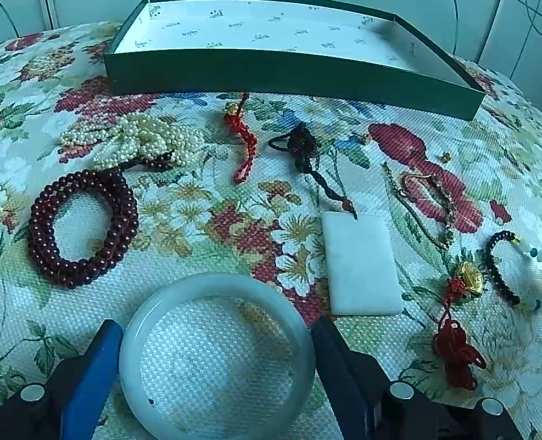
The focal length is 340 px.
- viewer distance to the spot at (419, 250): 17 cm
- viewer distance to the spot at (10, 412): 5 cm
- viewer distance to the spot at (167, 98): 23 cm
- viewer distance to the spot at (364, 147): 22 cm
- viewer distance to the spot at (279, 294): 13 cm
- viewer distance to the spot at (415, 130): 25 cm
